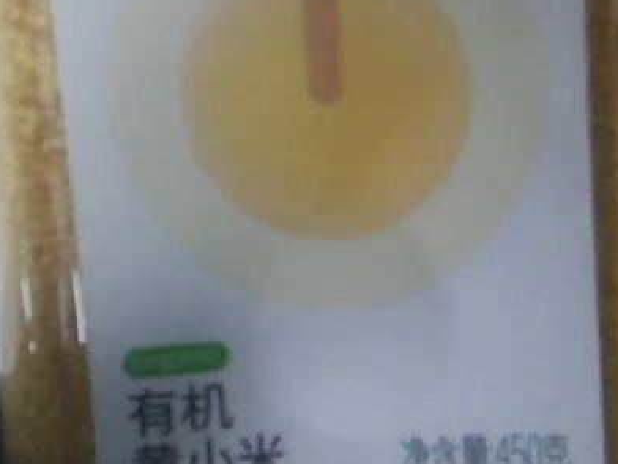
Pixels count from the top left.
Quick one: depth of pixel (279, 310)?
[A] 4.2 cm [B] 9.2 cm [C] 19.8 cm [D] 2.0 cm
Answer:
B
what is distance between pixel (189, 245) and pixel (462, 63)
[A] 0.9 cm [B] 1.8 cm [C] 7.7 cm [D] 3.8 cm
Answer:
D
What's the distance from my viewpoint to pixel (462, 63)?
[A] 13.4 cm [B] 8.7 cm [C] 5.7 cm [D] 3.7 cm
Answer:
B
Can you tell how far pixel (60, 179) is from the camera?
[A] 2.2 cm [B] 9.0 cm [C] 4.5 cm
Answer:
B
depth of pixel (189, 245)
[A] 9.1 cm [B] 5.1 cm
Answer:
A
Using depth, how far is pixel (391, 404) from pixel (470, 240)?
[A] 4.3 cm [B] 2.1 cm
Answer:
B
Estimate depth: pixel (391, 404).
[A] 9.3 cm [B] 45.5 cm [C] 15.8 cm [D] 26.8 cm
Answer:
A
how far is it pixel (248, 138) to pixel (279, 310)
Answer:
2.0 cm
